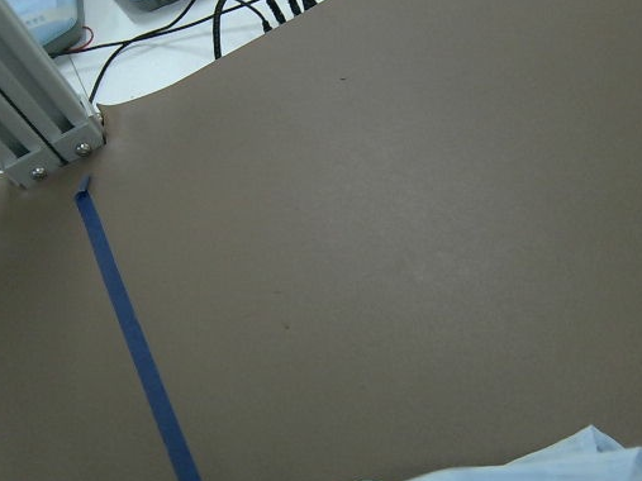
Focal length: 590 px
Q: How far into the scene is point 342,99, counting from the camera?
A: ~0.376 metres
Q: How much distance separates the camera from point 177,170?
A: ~0.374 metres
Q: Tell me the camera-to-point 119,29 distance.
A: ~0.647 metres
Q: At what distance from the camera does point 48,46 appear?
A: ~0.629 metres
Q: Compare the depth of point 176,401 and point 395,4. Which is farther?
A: Point 395,4
